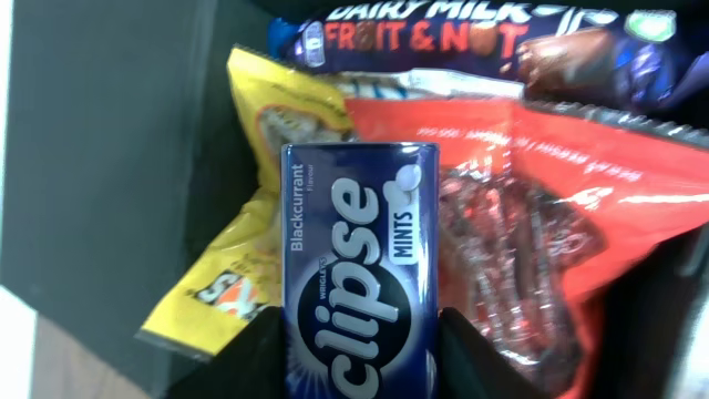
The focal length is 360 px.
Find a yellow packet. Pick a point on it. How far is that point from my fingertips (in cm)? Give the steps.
Where the fingertips would meet: at (353, 327), depth ≈ 9.5 cm
Yellow packet: at (289, 104), depth ≈ 15.5 cm
Forward = object depth - fingertip depth = 15.5 - 9.5 = 6.0 cm
Right of the fingertips ≈ -2.8 cm
Down from the fingertips ≈ -7.5 cm
Straight-line distance = sqrt(forward^2 + right^2 + down^2) = sqrt(6.0^2 + (-2.8)^2 + (-7.5)^2) = 10.0 cm
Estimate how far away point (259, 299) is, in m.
0.188
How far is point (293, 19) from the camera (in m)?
0.169
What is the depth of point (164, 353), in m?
0.177
